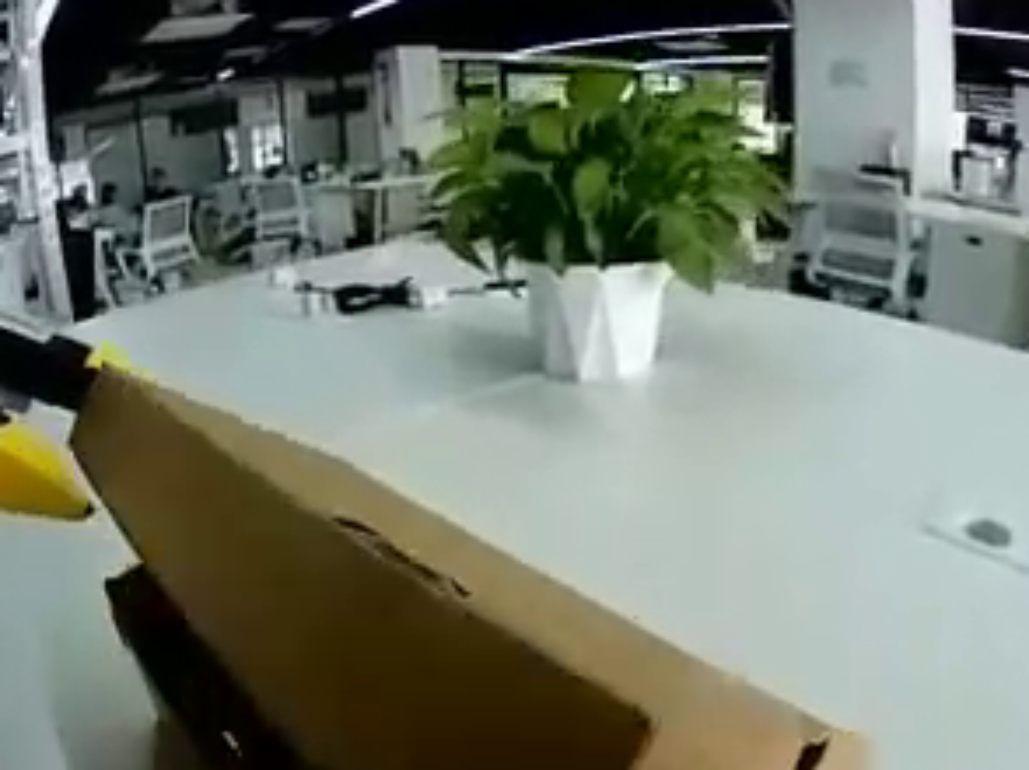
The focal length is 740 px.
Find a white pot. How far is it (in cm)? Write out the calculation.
Pixel: (596, 316)
Edges: (535, 324), (661, 320)
Apparent span = sqrt((661 - 535)^2 + (324 - 320)^2) = 126 px
Physical span: about 13.6 cm
Depth = focal length * physical span / apparent span = 740 * 13.6 / 126 = 79.9 cm
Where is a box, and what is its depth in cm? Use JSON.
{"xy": [540, 761], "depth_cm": 9.8}
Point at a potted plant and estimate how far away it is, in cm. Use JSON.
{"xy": [617, 190], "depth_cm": 67.3}
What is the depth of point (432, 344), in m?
0.949
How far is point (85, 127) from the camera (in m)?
5.363
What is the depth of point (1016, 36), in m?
4.270
